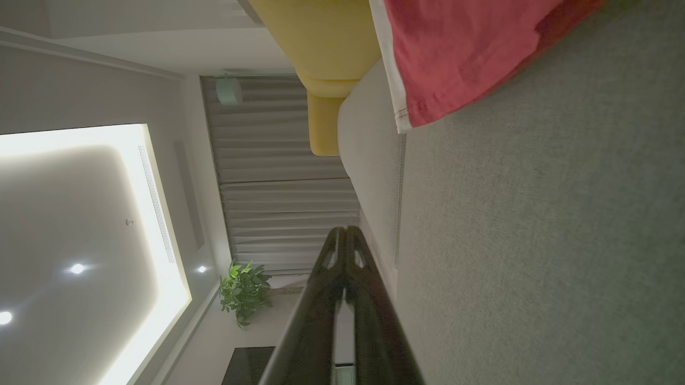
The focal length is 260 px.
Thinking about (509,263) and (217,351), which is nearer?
(509,263)

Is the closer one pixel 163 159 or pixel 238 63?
pixel 238 63

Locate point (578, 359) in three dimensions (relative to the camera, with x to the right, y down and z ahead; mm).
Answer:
(113, 70, 122)

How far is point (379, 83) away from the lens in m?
0.669

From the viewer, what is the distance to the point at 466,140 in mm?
208

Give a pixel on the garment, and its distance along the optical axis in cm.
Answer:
(460, 53), 14.7 cm

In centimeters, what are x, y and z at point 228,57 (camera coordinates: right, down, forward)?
(-100.5, -138.4, 229.4)

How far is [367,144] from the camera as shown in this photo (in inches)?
30.85

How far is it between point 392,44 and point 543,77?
11.4cm

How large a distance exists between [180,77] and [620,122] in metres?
4.173

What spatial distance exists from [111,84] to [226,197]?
6.177 feet

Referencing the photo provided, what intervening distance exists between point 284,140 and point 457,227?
3699 mm

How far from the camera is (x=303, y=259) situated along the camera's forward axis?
165.96 inches

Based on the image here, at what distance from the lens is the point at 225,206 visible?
3.911 metres

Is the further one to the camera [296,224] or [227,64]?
[296,224]

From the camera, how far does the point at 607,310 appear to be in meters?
0.109

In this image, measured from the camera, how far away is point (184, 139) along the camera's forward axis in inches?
135.66

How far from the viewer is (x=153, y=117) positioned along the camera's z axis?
2.828 m

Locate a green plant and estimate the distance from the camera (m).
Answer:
(243,291), 3.355 m
